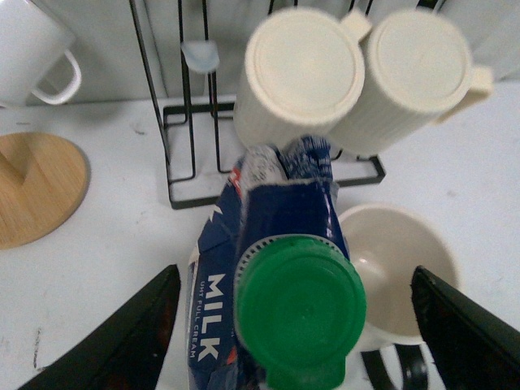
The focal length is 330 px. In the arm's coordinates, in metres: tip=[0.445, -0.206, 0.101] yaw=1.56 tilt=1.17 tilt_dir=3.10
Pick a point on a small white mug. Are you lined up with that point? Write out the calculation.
Small white mug: pixel (28, 49)
Where the gripper would land if lowered straight down: (288, 268)
Error right in the image ≈ -0.158 m
Error up in the image ≈ 0.156 m
Image right, in the arm's axes = (cos(yaw), sin(yaw)) = (cos(1.56), sin(1.56)) = (0.011, 1.000)
Image up, in the arm's axes = (-sin(yaw), cos(yaw)) = (-1.000, 0.011)
Move = error right × image right + error up × image up = -0.158 × (0.011, 1.000) + 0.156 × (-1.000, 0.011) = (-0.158, -0.156) m
Target = tip + move = (0.445, -0.206) + (-0.158, -0.156) = (0.287, -0.362) m
Length of the move = √((-0.158)² + (-0.156)²) = 0.222 m
Lined up (within 0.02 m)? 0.222 ≥ 0.02, so no
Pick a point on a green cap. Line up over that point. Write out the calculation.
Green cap: pixel (301, 304)
Where the gripper would land if lowered straight down: (288, 268)
Error right in the image ≈ -0.003 m
Error up in the image ≈ -0.020 m
Image right, in the arm's axes = (cos(yaw), sin(yaw)) = (cos(1.56), sin(1.56)) = (0.011, 1.000)
Image up, in the arm's axes = (-sin(yaw), cos(yaw)) = (-1.000, 0.011)
Move = error right × image right + error up × image up = -0.003 × (0.011, 1.000) + (-0.020) × (-1.000, 0.011) = (0.020, -0.003) m
Target = tip + move = (0.445, -0.206) + (0.020, -0.003) = (0.465, -0.209) m
Length of the move = √(0.020² + (-0.003)²) = 0.02022 m
Already lined up (within 0.02 m)? 0.02022 ≥ 0.02, so no
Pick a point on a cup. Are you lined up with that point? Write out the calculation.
Cup: pixel (397, 256)
Where the gripper would land if lowered straight down: (288, 268)
Error right in the image ≈ 0.116 m
Error up in the image ≈ 0.078 m
Image right, in the arm's axes = (cos(yaw), sin(yaw)) = (cos(1.56), sin(1.56)) = (0.011, 1.000)
Image up, in the arm's axes = (-sin(yaw), cos(yaw)) = (-1.000, 0.011)
Move = error right × image right + error up × image up = 0.116 × (0.011, 1.000) + 0.078 × (-1.000, 0.011) = (-0.077, 0.117) m
Target = tip + move = (0.445, -0.206) + (-0.077, 0.117) = (0.368, -0.089) m
Length of the move = √((-0.077)² + 0.117²) = 0.140 m
Lined up (within 0.02 m)? 0.140 ≥ 0.02, so no
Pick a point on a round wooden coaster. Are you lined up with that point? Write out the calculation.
Round wooden coaster: pixel (37, 186)
Where the gripper would land if lowered straight down: (288, 268)
Error right in the image ≈ -0.197 m
Error up in the image ≈ 0.139 m
Image right, in the arm's axes = (cos(yaw), sin(yaw)) = (cos(1.56), sin(1.56)) = (0.011, 1.000)
Image up, in the arm's axes = (-sin(yaw), cos(yaw)) = (-1.000, 0.011)
Move = error right × image right + error up × image up = -0.197 × (0.011, 1.000) + 0.139 × (-1.000, 0.011) = (-0.141, -0.195) m
Target = tip + move = (0.445, -0.206) + (-0.141, -0.195) = (0.304, -0.401) m
Length of the move = √((-0.141)² + (-0.195)²) = 0.241 m
Lined up (within 0.02 m)? 0.241 ≥ 0.02, so no
